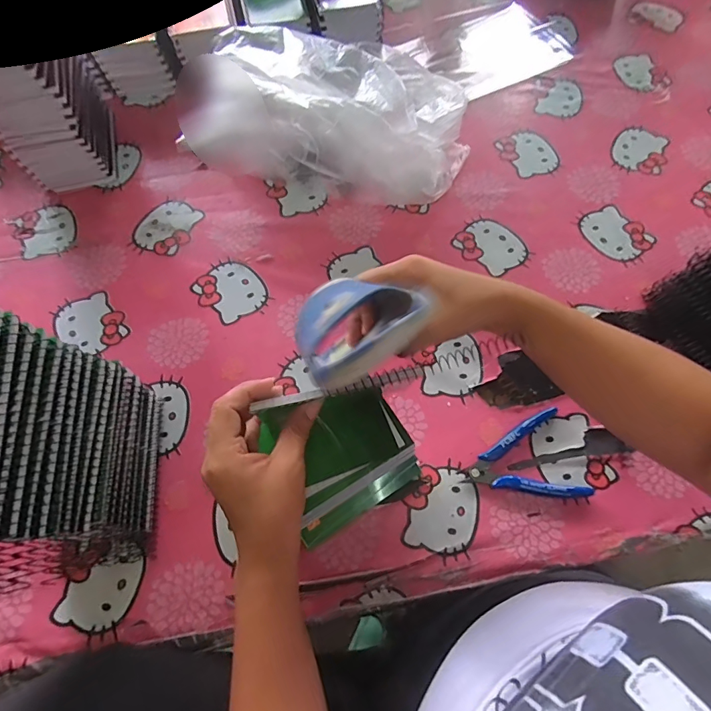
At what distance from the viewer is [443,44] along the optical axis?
0.907m

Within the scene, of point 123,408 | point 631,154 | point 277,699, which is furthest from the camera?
point 631,154

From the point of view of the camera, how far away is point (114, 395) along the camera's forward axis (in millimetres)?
359

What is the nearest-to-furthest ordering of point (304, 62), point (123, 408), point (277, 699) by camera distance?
1. point (277, 699)
2. point (123, 408)
3. point (304, 62)

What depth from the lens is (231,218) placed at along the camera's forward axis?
1.825 ft

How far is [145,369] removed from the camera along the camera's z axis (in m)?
0.473

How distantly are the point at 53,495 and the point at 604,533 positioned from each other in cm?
45.3

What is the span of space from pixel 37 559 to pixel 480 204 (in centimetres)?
56.4

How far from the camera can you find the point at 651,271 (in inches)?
20.52

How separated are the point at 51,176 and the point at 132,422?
370 millimetres

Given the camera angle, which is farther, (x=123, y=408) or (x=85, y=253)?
(x=85, y=253)

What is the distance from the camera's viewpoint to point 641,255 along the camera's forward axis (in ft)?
1.742

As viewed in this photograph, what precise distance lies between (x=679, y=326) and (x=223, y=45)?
0.632 metres

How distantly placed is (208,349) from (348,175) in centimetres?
26.4

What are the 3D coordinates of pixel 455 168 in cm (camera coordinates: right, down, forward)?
(13.1, -24.6, 56.9)

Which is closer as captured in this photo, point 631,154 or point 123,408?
point 123,408

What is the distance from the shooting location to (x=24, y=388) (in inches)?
10.64

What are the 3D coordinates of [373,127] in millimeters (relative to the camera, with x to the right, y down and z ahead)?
(19, -246, 467)

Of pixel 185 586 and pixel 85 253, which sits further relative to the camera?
pixel 85 253

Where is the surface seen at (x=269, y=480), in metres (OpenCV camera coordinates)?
(-0.057, 0.083, 0.287)

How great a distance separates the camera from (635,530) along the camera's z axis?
40.5 centimetres

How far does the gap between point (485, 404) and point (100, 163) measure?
558 millimetres

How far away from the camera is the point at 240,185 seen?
0.574 m
